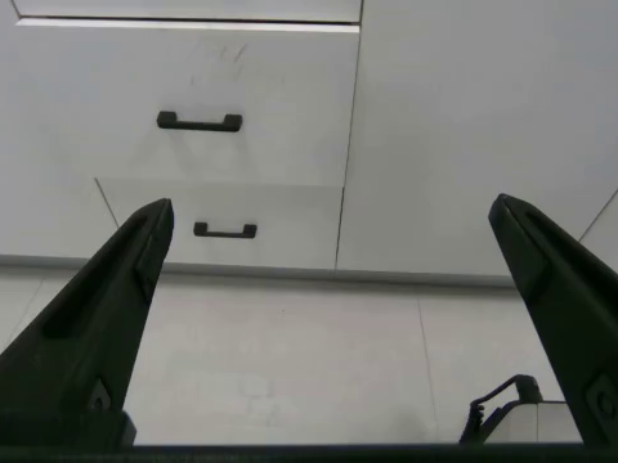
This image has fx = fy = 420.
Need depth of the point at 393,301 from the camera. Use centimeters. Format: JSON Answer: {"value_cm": 81.0}
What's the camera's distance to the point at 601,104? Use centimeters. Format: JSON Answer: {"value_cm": 50.5}
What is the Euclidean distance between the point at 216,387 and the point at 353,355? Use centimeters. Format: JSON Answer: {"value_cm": 23.9}
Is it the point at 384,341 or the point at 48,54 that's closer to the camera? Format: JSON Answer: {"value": "point at 48,54"}
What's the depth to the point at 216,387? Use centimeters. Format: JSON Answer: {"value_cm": 69.5}
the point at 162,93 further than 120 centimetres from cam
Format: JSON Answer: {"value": false}
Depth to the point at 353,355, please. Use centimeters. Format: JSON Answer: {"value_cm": 73.9}
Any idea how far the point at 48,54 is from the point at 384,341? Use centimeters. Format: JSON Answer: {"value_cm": 65.1}
